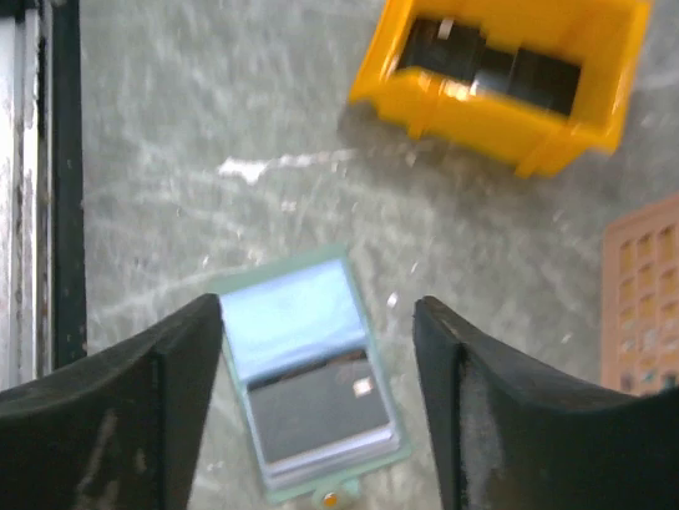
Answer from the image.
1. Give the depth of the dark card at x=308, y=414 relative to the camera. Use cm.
32.5 cm
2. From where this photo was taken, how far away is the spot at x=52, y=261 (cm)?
36.6 cm
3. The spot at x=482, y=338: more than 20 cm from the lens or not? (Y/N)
N
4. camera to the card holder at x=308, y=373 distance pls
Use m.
0.333 m
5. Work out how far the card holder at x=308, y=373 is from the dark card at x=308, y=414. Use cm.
2.6 cm
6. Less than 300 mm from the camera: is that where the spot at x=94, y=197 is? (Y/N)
N
